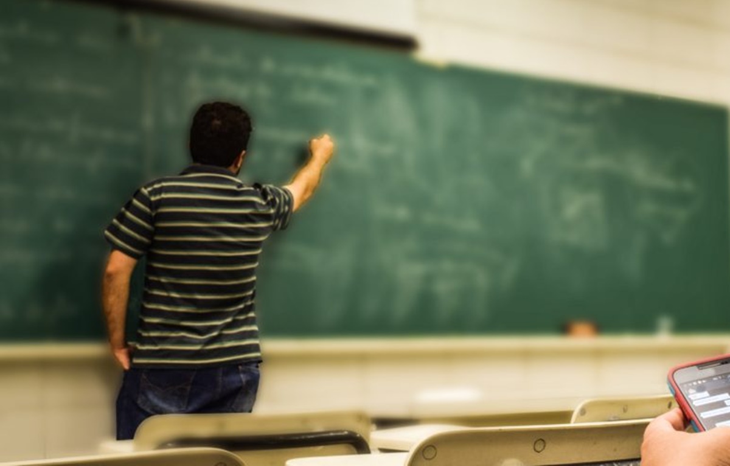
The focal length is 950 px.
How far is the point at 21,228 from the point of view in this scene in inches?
119

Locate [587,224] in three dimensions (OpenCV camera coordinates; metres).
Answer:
(1.02, -0.04, 4.37)

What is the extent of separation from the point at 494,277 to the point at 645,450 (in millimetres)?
3006

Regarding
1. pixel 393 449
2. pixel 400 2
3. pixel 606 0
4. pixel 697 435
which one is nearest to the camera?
pixel 697 435

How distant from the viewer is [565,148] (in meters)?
4.33

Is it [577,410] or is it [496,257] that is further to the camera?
[496,257]

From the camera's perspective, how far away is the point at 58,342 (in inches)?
120

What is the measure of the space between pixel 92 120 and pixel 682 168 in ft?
9.57

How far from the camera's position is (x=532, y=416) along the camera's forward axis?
7.10ft

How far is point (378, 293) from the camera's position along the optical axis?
380 cm

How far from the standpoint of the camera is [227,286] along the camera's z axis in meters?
2.41

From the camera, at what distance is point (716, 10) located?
4902 millimetres

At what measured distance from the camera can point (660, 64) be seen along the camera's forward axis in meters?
4.66

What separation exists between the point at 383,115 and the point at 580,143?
1.06m

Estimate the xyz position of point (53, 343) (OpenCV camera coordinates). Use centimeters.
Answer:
(-100, 36, 305)

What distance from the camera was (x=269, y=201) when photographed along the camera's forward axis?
8.20ft

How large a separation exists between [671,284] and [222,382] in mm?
2893

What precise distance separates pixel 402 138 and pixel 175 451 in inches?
116

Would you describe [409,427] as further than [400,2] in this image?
No

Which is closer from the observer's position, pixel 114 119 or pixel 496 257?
pixel 114 119

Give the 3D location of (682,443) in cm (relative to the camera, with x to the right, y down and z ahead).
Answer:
(36, 24, 108)

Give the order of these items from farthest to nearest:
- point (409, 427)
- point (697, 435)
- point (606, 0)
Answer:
point (606, 0) > point (409, 427) > point (697, 435)

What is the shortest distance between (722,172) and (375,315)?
6.98 feet
